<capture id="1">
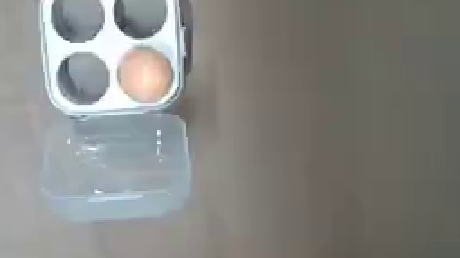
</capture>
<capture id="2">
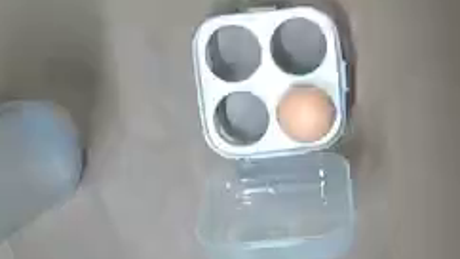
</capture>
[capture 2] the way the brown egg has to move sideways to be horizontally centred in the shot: left.
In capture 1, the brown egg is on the left.
